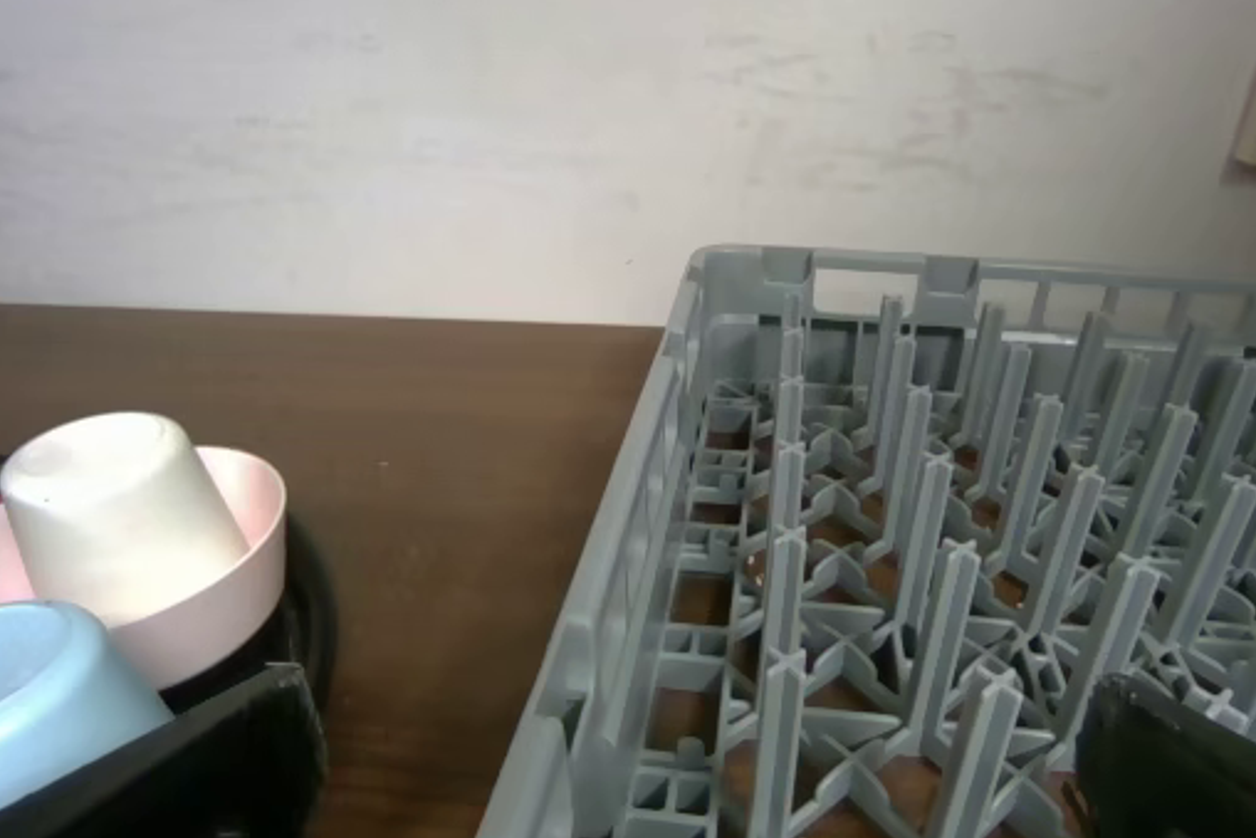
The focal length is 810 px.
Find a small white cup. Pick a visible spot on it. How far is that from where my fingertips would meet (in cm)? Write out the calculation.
Where the fingertips would meet: pixel (695, 711), depth ≈ 9.5 cm
Small white cup: pixel (124, 530), depth ≈ 29.4 cm
Ahead = object depth - fingertip depth = 29.4 - 9.5 = 19.9 cm
Right of the fingertips ≈ -21.2 cm
Down from the fingertips ≈ 0.7 cm
Straight-line distance = √(ahead² + right² + down²) = √(19.9² + (-21.2)² + 0.7²) = 29.1 cm
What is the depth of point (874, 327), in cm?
48.2
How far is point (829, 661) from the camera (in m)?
0.305
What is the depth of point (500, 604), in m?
0.356
